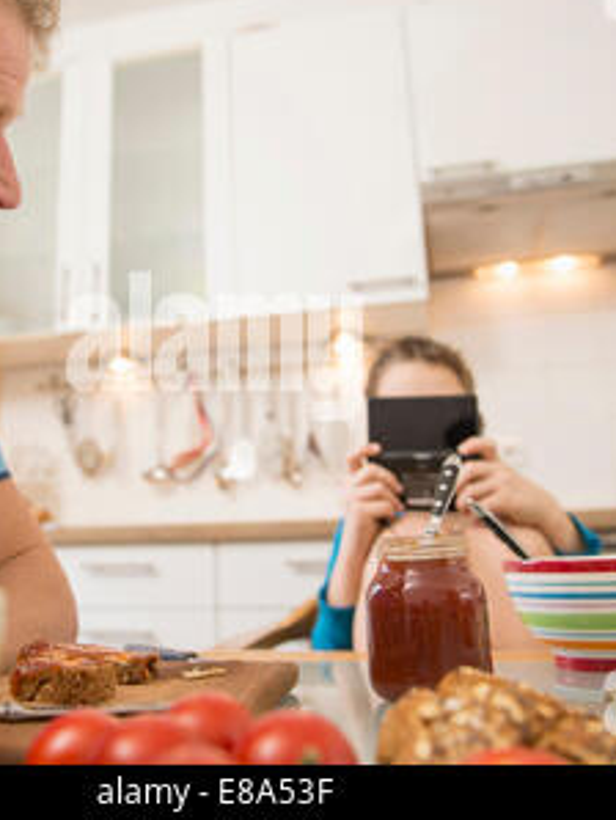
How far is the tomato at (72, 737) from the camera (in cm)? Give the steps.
Edge pixels: (25, 761), (118, 719)
Real span ≈ 3.5 cm
Span in pixels = √((118 − 25)² + (761 − 719)²) = 102 px
Focal length ≈ 770 px
Depth = focal length × real span ÷ span in pixels = 770 × 3.5 ÷ 102 = 26.4 cm
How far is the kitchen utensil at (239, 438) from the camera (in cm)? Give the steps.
Edge pixels: (242, 388), (233, 488)
Real span ≈ 33.0 cm
Span in pixels = √((242 − 233)² + (488 − 388)²) = 100 px
Depth = focal length × real span ÷ span in pixels = 770 × 33.0 ÷ 100 = 254.1 cm
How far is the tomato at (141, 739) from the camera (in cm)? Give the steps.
Edge pixels: (107, 739), (194, 739)
Real span ≈ 2.8 cm
Span in pixels = 194 − 107 = 87 px
Depth = focal length × real span ÷ span in pixels = 770 × 2.8 ÷ 87 = 24.8 cm
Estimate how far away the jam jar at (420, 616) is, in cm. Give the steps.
Edge pixels: (394, 535), (394, 701)
Real span ≈ 10.8 cm
Span in pixels = 701 − 535 = 166 px
Depth = focal length × real span ÷ span in pixels = 770 × 10.8 ÷ 166 = 50.1 cm
